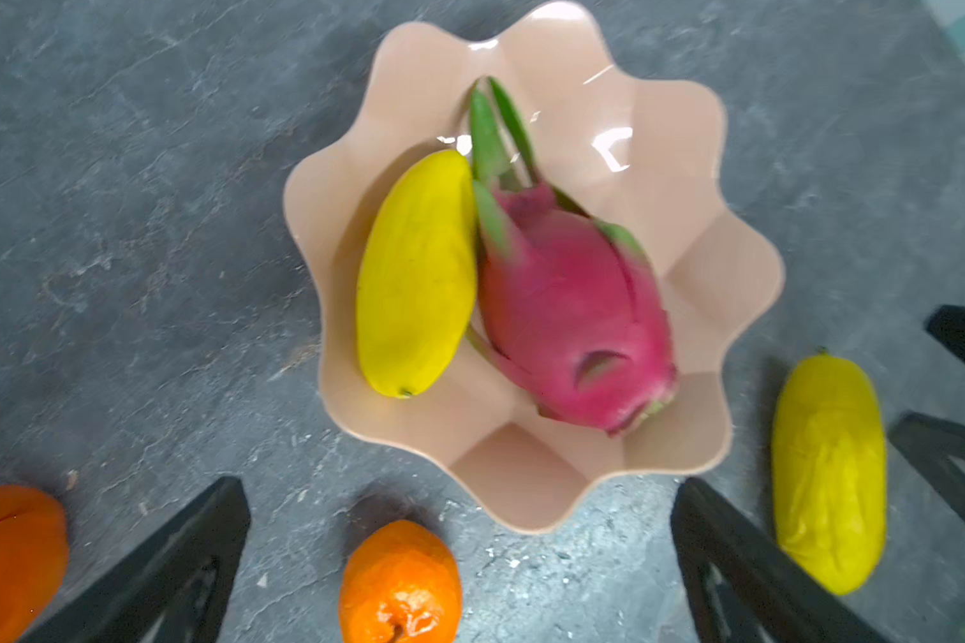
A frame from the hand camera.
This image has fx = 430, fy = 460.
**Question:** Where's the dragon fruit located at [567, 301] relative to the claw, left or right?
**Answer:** My answer: right.

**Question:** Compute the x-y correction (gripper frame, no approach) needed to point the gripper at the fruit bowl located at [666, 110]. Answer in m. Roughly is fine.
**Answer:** Move 0.13 m right and 0.05 m up.

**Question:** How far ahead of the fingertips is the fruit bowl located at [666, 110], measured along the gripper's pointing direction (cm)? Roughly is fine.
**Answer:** The fruit bowl located at [666, 110]: 20 cm.

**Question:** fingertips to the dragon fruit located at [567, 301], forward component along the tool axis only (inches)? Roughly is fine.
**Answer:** The dragon fruit located at [567, 301]: 4 in.

